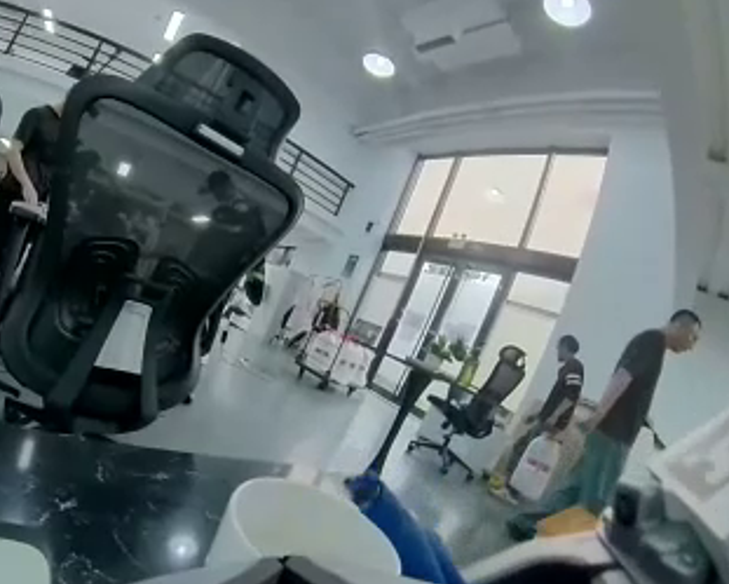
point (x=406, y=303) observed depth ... 5685mm.
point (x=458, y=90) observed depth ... 5785mm.
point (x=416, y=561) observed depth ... 131mm.
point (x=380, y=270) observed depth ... 6242mm.
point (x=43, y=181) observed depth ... 1701mm.
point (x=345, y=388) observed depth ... 4267mm.
